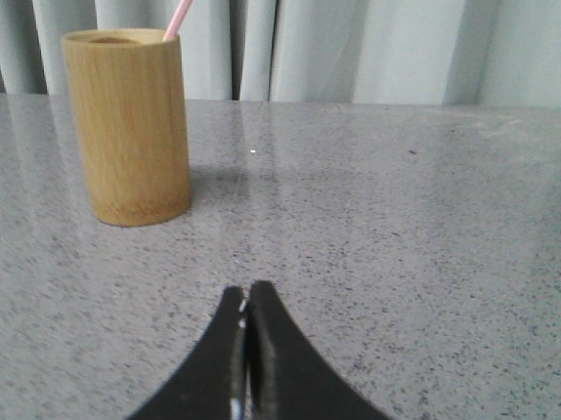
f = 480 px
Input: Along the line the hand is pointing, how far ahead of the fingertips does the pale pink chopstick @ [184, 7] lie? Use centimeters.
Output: 24.8 centimeters
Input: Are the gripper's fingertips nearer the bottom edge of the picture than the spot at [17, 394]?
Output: no
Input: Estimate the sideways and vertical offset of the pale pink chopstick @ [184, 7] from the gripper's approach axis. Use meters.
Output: 0.046 meters to the left, 0.071 meters up
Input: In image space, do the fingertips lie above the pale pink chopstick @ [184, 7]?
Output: no
